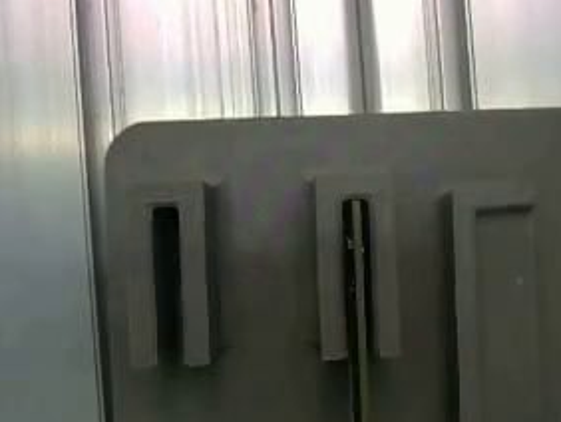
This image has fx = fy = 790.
- Which is at less depth: the ram seen at (361, 341) or the spot at pixel (550, 100)?
= ram seen at (361, 341)
- The spot at pixel (394, 174) is how far from the camera? Measure in millimeters.
= 169
- Can you tell how far the spot at pixel (309, 307) is from the camera? Measure in millimeters.
= 169
- From the camera, how far is the spot at pixel (504, 249)? Measure in millimeters.
= 164
- Let me know whether the spot at pixel (287, 375) is farther from the camera than 320 mm. Write 1 for yes and 0 for no.
= 0
